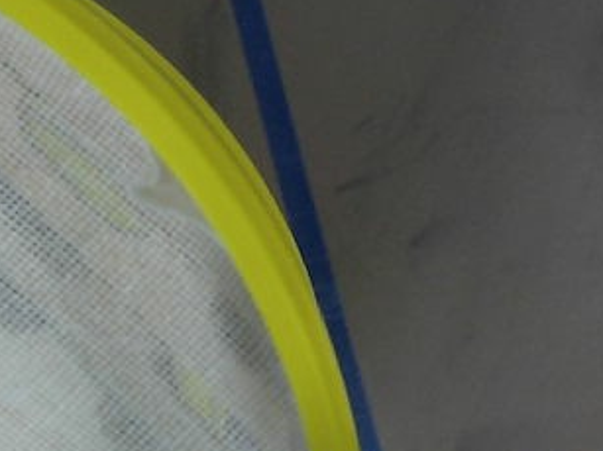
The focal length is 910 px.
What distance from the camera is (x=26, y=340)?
16.1 cm

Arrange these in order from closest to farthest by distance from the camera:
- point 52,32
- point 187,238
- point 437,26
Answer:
point 52,32, point 187,238, point 437,26

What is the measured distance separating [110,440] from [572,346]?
0.661 ft

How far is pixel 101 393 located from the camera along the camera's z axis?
16.2cm

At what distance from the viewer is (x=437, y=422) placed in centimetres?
32.1

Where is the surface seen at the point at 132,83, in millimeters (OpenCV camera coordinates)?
(-23, -19, 122)

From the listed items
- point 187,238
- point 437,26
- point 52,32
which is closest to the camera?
point 52,32

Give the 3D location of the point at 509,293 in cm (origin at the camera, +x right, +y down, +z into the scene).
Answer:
(7.2, 2.3, 31.7)

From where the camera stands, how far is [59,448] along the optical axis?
0.165m

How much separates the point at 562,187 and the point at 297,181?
91 millimetres

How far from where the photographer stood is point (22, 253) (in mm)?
157

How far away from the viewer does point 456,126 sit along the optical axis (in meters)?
0.309

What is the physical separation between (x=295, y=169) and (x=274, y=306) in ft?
0.605

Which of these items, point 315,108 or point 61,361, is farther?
point 315,108

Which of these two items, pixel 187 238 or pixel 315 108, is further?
pixel 315 108

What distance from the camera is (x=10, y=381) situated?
0.163 meters

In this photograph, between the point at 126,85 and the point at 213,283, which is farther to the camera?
the point at 213,283

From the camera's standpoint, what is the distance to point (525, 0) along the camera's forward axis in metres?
0.305

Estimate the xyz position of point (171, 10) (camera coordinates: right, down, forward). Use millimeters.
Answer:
(-44, -72, 301)

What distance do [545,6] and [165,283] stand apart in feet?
0.662

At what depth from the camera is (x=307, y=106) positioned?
1.006ft

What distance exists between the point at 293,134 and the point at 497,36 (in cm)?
7.7

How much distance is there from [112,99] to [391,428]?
8.80 inches
